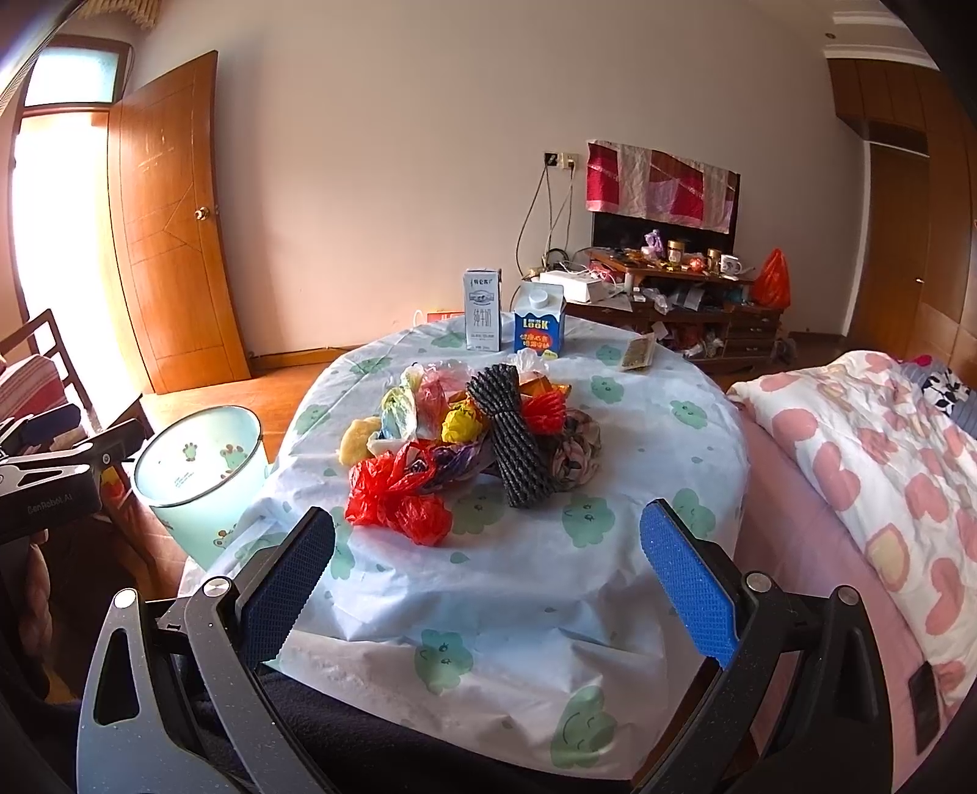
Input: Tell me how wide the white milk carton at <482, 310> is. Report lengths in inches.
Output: 2.3 inches
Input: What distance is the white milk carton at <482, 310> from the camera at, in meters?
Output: 0.586 meters
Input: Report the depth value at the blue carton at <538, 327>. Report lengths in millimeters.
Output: 579 millimeters
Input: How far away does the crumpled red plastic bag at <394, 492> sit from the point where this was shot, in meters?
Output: 0.267 meters
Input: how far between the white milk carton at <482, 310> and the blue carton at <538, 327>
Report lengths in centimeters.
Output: 9.2 centimeters
